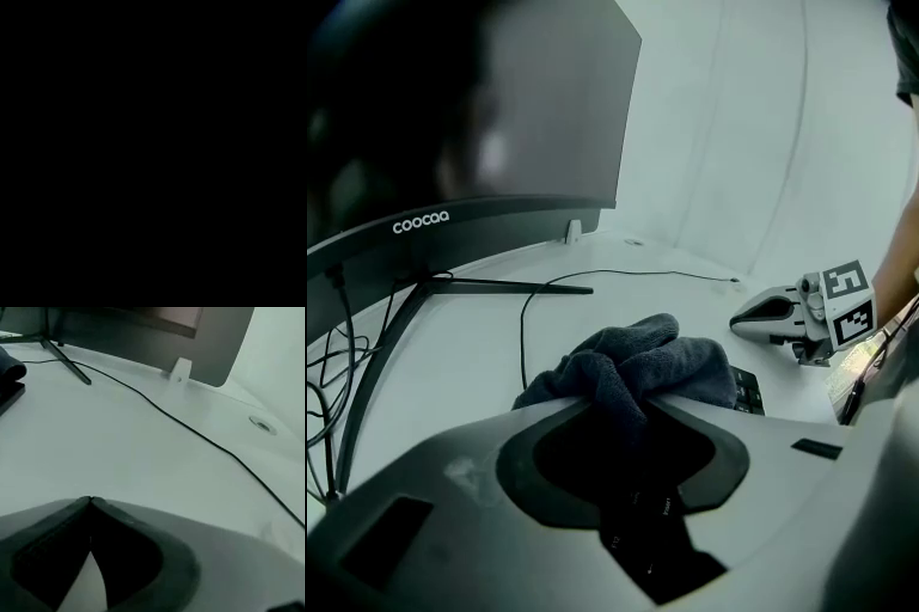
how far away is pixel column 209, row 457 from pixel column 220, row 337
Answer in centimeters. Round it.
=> That's roughly 30 cm.
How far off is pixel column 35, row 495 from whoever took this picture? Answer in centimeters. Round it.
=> Looks like 11 cm.
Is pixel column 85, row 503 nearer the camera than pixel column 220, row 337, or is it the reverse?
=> Pixel column 85, row 503 is nearer.
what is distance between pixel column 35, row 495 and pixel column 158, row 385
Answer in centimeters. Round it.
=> Somewhere around 32 cm.
